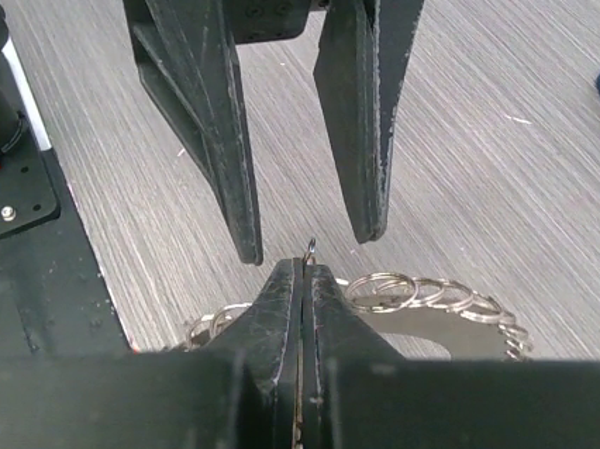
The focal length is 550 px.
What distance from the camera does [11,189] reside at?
1.451 feet

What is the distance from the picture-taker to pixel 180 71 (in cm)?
13.8

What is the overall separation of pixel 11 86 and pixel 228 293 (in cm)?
28.8

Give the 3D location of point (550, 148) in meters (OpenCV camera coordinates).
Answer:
(0.218, -0.066, 0.471)

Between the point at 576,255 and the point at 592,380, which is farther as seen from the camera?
the point at 576,255

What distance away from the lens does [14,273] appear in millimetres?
412

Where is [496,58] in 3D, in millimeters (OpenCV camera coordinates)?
(190, -161, 521)

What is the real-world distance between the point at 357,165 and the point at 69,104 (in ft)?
1.325

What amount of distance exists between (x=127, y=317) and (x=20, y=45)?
12.06 inches

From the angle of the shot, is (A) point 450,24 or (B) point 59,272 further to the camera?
(A) point 450,24

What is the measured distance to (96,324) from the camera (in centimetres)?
39.5

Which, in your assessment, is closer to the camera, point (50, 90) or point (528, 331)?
point (528, 331)

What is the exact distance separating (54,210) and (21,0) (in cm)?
26.6

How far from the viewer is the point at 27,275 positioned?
0.412m

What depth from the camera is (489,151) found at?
469 mm

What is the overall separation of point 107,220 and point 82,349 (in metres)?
0.103

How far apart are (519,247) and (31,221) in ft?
1.239

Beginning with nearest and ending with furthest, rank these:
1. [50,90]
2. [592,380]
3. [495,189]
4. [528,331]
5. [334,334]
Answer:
[592,380] < [334,334] < [528,331] < [495,189] < [50,90]

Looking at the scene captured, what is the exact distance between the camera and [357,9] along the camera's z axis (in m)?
0.146

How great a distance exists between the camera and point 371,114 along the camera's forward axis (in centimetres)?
15.6

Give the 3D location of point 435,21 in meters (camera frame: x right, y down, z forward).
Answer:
(0.137, -0.204, 0.545)

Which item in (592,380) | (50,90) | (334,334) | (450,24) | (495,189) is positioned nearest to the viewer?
(592,380)

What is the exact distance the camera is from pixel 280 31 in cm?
19.3
